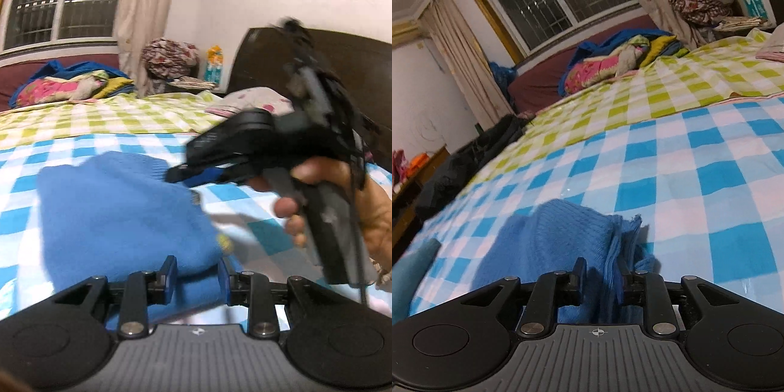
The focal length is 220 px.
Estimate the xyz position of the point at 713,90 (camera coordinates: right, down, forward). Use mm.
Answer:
(279, -245, 402)

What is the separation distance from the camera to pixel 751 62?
0.425 m

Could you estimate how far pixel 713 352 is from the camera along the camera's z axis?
0.128ft

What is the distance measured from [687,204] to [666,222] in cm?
3.3

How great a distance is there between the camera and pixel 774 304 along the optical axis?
0.102 metres

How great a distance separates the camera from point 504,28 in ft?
5.602

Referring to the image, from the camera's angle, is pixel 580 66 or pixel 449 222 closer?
pixel 449 222

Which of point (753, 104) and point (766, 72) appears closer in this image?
point (753, 104)

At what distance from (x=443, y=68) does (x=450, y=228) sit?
2285 millimetres

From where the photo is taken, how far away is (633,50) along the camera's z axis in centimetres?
122.2

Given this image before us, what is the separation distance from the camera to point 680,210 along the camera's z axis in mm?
220

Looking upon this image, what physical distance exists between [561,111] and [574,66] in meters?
0.906

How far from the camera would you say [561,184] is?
1.287ft

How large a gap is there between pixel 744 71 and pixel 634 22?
1413 mm

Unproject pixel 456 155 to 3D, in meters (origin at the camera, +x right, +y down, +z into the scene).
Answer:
(-0.549, -0.176, 0.791)

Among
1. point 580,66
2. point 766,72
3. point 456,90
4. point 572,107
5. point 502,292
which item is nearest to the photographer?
point 502,292

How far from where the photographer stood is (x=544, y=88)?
185.1cm

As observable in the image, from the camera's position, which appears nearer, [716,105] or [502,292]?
[502,292]

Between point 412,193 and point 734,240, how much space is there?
1.591 metres

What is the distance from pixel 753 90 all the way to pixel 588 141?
1.309ft

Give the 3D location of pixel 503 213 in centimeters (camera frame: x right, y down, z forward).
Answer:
(-17.1, 3.5, 41.9)

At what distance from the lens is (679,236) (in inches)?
7.71

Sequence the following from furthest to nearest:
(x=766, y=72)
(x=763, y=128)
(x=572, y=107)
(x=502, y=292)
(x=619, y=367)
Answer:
(x=572, y=107), (x=766, y=72), (x=763, y=128), (x=502, y=292), (x=619, y=367)
